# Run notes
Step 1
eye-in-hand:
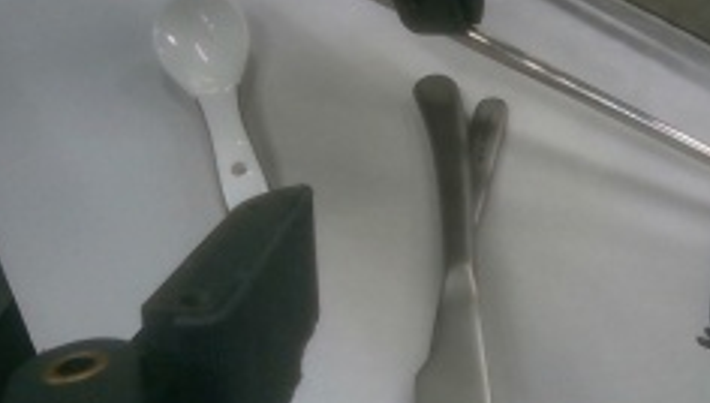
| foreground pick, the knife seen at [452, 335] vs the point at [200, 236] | knife seen at [452, 335] |
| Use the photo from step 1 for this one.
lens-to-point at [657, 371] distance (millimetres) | 178 |
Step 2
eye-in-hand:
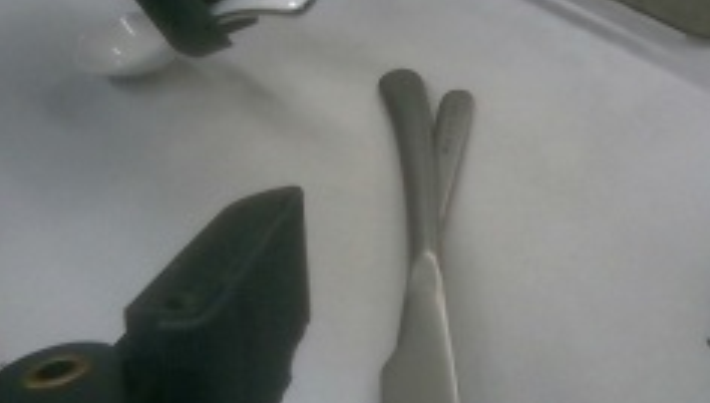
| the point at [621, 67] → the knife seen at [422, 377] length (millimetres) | 157 |
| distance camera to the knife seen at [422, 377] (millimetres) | 174 |
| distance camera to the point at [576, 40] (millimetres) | 270 |
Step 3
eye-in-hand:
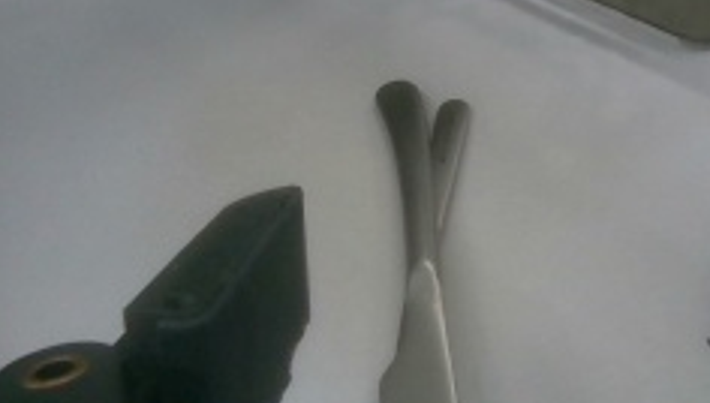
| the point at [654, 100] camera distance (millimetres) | 240 |
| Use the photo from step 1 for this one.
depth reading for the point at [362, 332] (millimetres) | 208 |
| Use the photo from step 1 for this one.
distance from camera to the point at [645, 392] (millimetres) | 175 |
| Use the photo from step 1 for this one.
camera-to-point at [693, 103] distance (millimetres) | 240 |
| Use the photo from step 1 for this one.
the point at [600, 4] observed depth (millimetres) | 291 |
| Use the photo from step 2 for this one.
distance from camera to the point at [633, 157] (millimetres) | 222 |
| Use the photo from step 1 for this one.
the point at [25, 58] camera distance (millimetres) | 346 |
